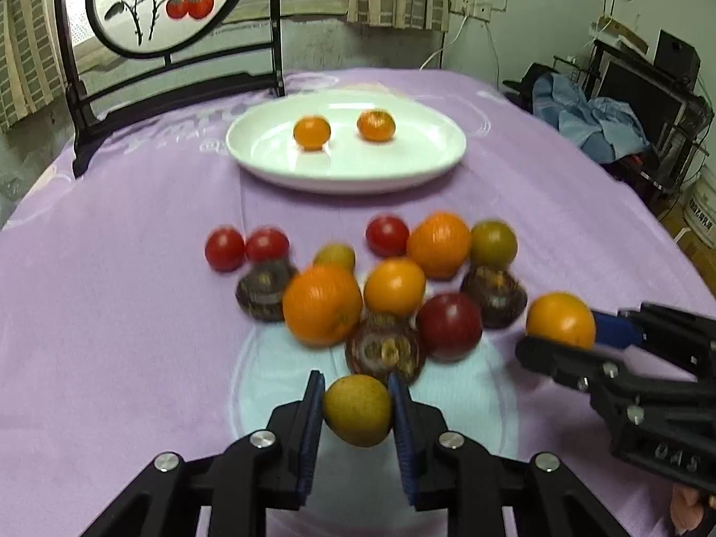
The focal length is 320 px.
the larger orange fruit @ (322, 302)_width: 4.2cm.
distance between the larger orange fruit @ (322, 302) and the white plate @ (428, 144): 26.6cm.
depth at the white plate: 32.9cm.
